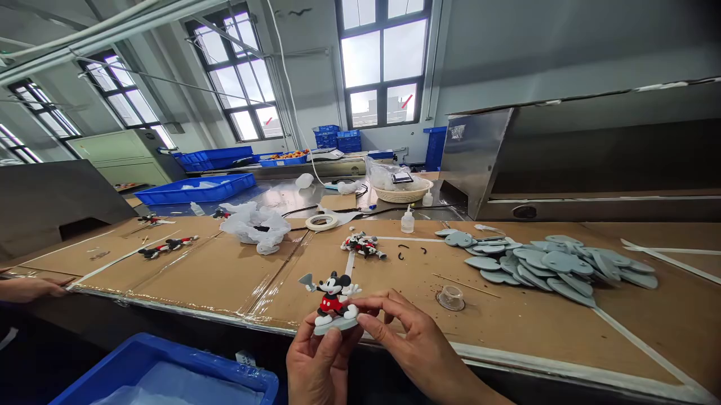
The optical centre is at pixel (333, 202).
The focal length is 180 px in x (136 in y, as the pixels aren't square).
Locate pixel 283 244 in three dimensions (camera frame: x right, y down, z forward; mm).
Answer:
(-150, 168, 526)

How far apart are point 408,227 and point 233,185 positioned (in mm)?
1089

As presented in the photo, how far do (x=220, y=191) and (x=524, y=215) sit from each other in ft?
4.358

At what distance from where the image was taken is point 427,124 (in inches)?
113.05

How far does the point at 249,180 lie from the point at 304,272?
1107 mm

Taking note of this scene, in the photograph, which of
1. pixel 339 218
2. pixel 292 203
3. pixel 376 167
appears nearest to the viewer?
pixel 339 218

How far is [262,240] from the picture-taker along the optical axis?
47.7 centimetres

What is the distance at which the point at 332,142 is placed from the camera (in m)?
2.814

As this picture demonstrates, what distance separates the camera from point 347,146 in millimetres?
2749

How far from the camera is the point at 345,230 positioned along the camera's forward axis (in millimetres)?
573

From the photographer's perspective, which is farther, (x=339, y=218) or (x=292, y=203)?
(x=292, y=203)

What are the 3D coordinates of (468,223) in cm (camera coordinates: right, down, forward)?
(41.5, 8.7, 53.9)

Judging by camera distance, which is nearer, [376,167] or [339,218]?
[339,218]

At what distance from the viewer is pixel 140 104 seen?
307.8 cm

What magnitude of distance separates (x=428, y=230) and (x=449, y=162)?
0.448 metres

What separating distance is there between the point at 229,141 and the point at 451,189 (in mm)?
4412

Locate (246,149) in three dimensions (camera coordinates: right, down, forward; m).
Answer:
(-0.959, -0.772, 1.934)

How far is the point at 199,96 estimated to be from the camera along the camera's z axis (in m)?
3.063

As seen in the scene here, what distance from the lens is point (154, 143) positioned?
1.502 meters

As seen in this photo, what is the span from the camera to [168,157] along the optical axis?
5.431ft

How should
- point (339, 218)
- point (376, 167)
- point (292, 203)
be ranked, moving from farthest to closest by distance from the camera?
point (292, 203) → point (376, 167) → point (339, 218)

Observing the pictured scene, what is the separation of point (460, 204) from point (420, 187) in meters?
0.158
